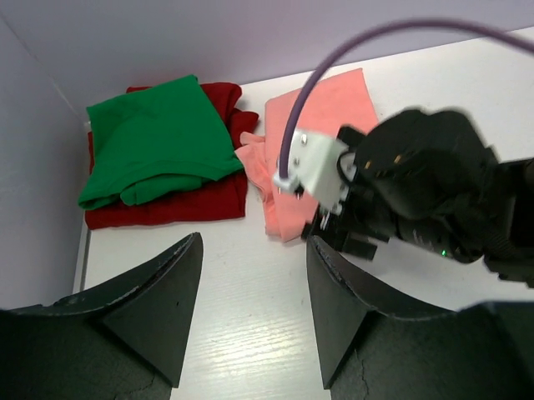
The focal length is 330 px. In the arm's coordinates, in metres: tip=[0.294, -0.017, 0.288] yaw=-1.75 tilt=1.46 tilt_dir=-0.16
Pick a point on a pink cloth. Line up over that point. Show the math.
Pink cloth: at (338, 102)
Where the gripper would land: (289, 346)
Gap right in the picture: about 0.086 m
Gap up in the picture: about 0.329 m
Picture right, in the arm's axes = (cos(yaw), sin(yaw)) = (cos(-1.75), sin(-1.75)) = (-0.178, -0.984)
Picture up, in the arm's axes = (-sin(yaw), cos(yaw)) = (0.984, -0.178)
Move = gap right * picture right + gap up * picture up = 0.086 * (-0.178, -0.984) + 0.329 * (0.984, -0.178) = (0.308, -0.143) m
Target = tip + move = (0.294, -0.017) + (0.308, -0.143) = (0.602, -0.160) m
Length of the move = sqrt(0.308^2 + (-0.143)^2) = 0.340 m
Lined up already (within 0.02 m)? 0.340 >= 0.02, so no
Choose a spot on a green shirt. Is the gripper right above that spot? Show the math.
Green shirt: at (162, 141)
Where the gripper would land: (289, 346)
Gap right in the picture: about -0.178 m
Gap up in the picture: about 0.273 m
Picture right, in the arm's axes = (cos(yaw), sin(yaw)) = (cos(-1.75), sin(-1.75)) = (-0.178, -0.984)
Picture up, in the arm's axes = (-sin(yaw), cos(yaw)) = (0.984, -0.178)
Move = gap right * picture right + gap up * picture up = -0.178 * (-0.178, -0.984) + 0.273 * (0.984, -0.178) = (0.300, 0.127) m
Target = tip + move = (0.294, -0.017) + (0.300, 0.127) = (0.594, 0.110) m
Length of the move = sqrt(0.300^2 + 0.127^2) = 0.326 m
Lined up (within 0.02 m)? 0.326 >= 0.02, so no
